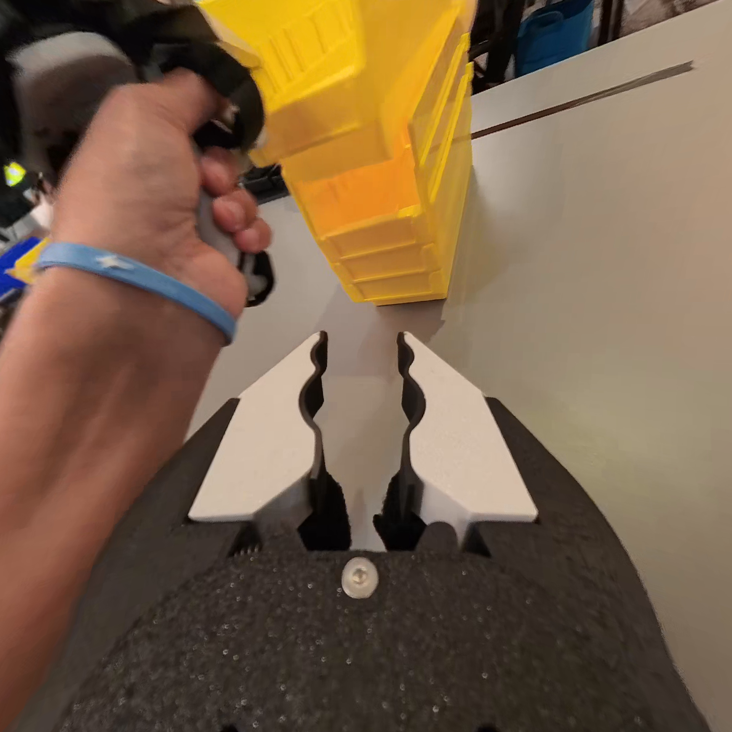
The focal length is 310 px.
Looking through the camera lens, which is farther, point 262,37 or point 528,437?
point 262,37

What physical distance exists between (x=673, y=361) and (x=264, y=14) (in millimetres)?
362

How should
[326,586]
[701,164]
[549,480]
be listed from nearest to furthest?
[326,586], [549,480], [701,164]

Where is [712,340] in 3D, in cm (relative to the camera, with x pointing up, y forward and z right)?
(1.6, 19.2, 21.6)

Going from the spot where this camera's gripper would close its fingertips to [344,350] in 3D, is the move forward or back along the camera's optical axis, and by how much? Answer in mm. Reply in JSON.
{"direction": "forward", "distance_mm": 170}

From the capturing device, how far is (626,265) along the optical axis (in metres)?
0.245

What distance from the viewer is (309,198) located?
246 mm

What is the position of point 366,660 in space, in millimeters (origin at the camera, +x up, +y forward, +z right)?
(-40, 41, 0)

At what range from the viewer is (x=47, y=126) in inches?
4.78

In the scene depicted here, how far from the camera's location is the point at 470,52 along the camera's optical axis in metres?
1.332

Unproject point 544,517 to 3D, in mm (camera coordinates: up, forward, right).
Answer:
(-31, 62, 36)

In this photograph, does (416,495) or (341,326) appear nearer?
(416,495)

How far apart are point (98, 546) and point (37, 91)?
0.161 metres

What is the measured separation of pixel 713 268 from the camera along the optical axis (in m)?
0.216

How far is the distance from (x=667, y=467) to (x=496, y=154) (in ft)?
1.383

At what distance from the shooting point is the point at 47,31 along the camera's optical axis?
10.4 cm

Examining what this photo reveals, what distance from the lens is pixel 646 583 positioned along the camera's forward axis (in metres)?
0.146

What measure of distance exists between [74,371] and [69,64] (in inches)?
4.23

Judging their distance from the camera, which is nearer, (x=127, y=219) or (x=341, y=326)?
(x=127, y=219)

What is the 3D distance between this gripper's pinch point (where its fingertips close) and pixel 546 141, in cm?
42.1

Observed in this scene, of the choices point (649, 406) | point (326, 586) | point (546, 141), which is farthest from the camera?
point (546, 141)

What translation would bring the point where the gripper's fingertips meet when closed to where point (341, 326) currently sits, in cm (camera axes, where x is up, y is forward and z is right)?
(3.0, 19.5, -2.7)

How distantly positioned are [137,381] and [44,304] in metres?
0.036

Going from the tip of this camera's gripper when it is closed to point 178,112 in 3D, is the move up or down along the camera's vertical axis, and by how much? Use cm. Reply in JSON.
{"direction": "up", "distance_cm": 9.2}

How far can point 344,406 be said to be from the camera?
28.1 cm

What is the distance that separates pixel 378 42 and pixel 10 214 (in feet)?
14.185

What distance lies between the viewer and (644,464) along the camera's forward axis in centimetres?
17.1
